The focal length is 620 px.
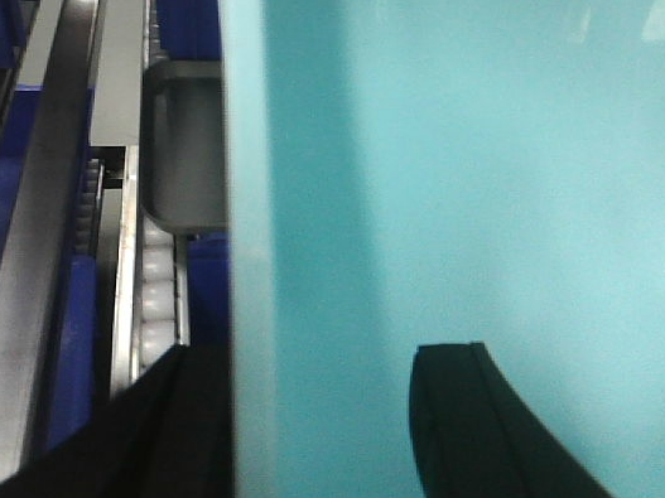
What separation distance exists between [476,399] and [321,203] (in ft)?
0.438

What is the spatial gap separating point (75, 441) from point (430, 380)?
51 millimetres

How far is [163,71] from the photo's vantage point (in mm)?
621

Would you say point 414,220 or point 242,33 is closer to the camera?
point 242,33

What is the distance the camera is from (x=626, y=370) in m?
0.197

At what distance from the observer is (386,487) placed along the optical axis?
193 millimetres

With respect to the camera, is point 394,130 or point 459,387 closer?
point 459,387

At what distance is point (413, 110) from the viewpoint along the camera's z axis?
0.712ft

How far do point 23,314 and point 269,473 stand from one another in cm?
35.6

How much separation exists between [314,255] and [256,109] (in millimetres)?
109

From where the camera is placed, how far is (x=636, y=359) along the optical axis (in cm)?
19.8

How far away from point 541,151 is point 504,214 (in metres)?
0.024

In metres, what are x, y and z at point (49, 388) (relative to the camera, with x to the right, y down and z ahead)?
(-0.167, 0.082, 0.374)

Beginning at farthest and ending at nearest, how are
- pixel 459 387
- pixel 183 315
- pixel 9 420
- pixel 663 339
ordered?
pixel 183 315, pixel 9 420, pixel 663 339, pixel 459 387

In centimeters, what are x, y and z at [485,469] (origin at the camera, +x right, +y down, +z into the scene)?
(1.9, 2.7, 8.0)

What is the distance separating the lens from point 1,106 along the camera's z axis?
0.578 metres

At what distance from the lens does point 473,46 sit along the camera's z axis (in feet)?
0.674

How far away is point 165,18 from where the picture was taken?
597 millimetres

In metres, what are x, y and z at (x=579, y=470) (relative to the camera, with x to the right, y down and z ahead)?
(0.030, 0.027, 0.079)

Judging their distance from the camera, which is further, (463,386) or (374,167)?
(374,167)

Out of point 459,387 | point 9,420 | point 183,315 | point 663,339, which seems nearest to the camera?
point 459,387

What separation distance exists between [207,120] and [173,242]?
0.149 metres

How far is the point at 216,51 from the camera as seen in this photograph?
61.9 centimetres
